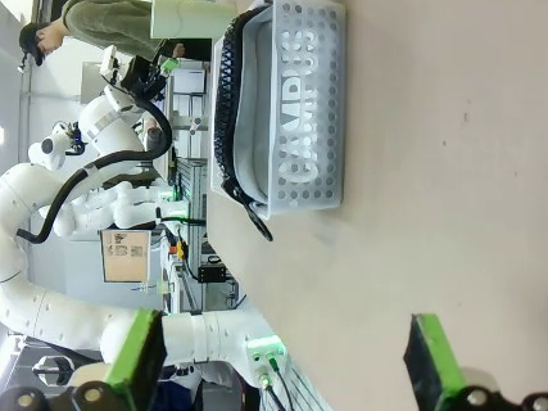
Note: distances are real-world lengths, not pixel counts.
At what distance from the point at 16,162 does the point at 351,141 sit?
484.2cm

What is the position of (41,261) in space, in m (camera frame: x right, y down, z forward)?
(-2.406, 0.607, 4.393)

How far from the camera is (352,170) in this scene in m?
0.416

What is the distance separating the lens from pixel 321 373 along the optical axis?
1.572 ft

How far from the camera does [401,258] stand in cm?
34.1

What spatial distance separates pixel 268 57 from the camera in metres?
0.430

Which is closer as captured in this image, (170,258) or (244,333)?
(244,333)

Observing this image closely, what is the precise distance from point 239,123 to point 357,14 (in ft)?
0.498

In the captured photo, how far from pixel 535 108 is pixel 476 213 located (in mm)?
75

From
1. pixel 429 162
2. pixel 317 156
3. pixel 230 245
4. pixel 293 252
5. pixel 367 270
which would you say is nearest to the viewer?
pixel 429 162

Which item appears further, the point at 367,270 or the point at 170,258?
the point at 170,258

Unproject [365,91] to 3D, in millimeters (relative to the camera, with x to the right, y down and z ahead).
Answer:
(80, -98, 391)

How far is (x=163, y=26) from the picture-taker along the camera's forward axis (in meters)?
0.802

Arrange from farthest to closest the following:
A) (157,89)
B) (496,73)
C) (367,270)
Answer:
1. (157,89)
2. (367,270)
3. (496,73)

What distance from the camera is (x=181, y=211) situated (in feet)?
7.660

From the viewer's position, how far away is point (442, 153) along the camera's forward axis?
292 millimetres

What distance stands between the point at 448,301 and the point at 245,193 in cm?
21.9

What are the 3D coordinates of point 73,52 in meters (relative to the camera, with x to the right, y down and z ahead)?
(-2.147, -1.630, 4.466)

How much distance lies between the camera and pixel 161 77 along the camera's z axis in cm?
98.9

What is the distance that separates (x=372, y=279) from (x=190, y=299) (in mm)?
2003

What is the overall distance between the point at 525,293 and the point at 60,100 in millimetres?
5124

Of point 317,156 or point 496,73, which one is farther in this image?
point 317,156

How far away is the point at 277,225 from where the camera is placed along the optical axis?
0.617 m
